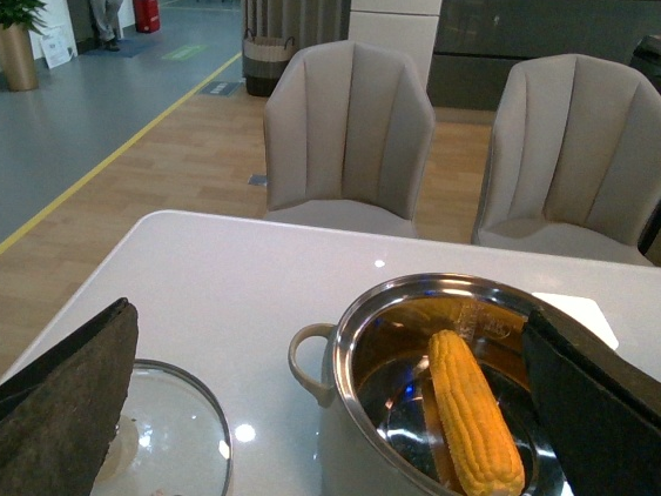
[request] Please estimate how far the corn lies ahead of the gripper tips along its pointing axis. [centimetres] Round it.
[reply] 17 cm more.
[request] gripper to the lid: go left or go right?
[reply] Left, that's it.
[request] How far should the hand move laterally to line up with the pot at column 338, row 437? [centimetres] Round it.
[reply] About 3 cm to the right.
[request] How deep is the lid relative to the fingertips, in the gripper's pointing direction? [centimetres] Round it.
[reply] About 21 cm, forward only.
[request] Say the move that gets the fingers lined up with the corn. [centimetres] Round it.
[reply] Just 15 cm to the right and 26 cm down.
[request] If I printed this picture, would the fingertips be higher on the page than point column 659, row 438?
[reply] Yes.
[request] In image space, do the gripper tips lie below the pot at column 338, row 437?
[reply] No.
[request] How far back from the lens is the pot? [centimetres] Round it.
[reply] Its depth is about 36 cm.
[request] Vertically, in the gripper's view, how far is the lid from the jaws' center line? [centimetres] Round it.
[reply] Nudge it 35 cm down.
